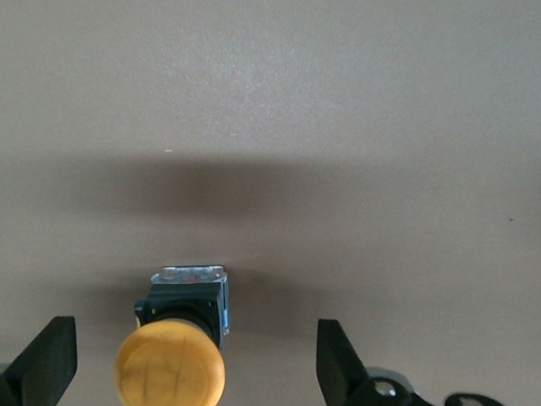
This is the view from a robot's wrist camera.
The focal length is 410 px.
depth of the yellow button located at (169, 365)
=> 137 mm
